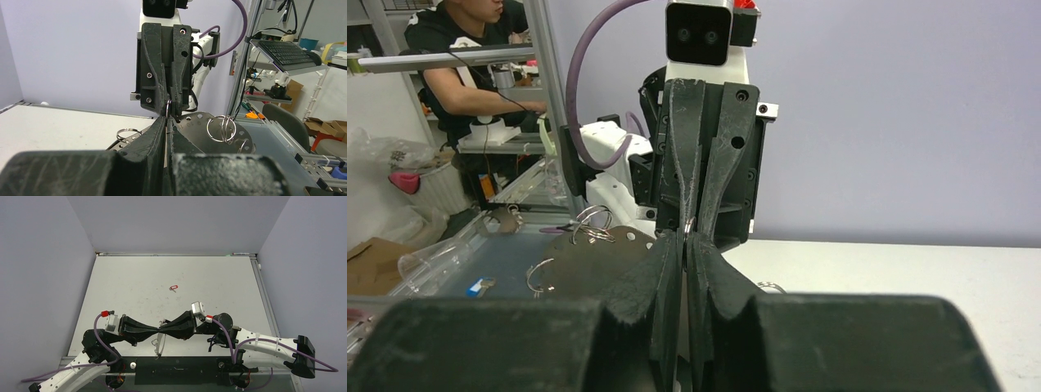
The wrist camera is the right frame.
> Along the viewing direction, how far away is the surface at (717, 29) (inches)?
Approximately 8.8 inches
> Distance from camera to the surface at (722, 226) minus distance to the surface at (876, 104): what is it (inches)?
Approximately -15.4 inches
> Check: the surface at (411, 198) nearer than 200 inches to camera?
Yes
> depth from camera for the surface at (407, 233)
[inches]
Approximately 89.4 inches
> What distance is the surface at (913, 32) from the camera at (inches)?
Approximately 21.8 inches
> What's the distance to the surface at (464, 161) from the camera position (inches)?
Approximately 54.6 inches
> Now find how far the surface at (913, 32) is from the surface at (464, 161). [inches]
Approximately 59.2 inches
